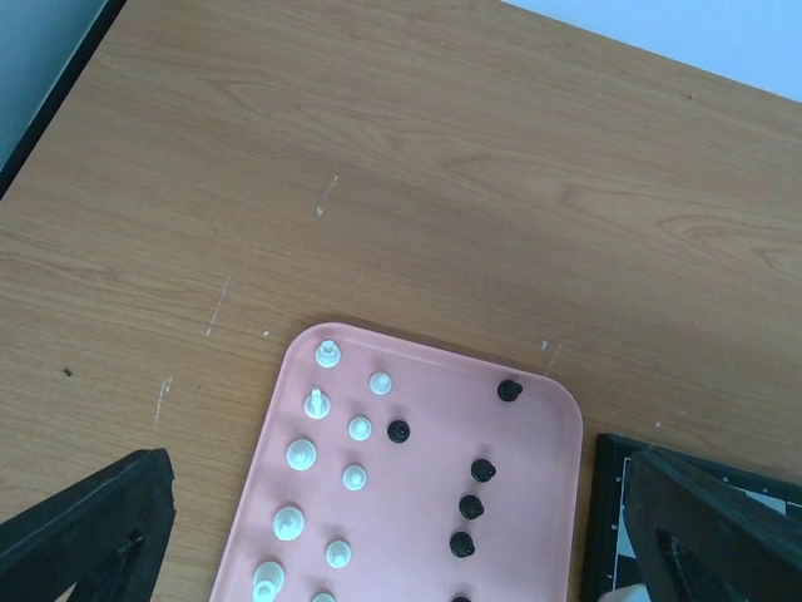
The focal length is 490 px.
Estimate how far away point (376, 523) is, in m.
0.32
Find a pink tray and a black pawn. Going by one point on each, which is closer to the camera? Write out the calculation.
Pink tray: at (399, 523), depth ≈ 32.4 cm
Black pawn: at (510, 389), depth ≈ 35.8 cm
Compare the depths: 32.4 < 35.8
Closer to the camera: pink tray
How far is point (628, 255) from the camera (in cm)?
42.0
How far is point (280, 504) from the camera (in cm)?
31.7
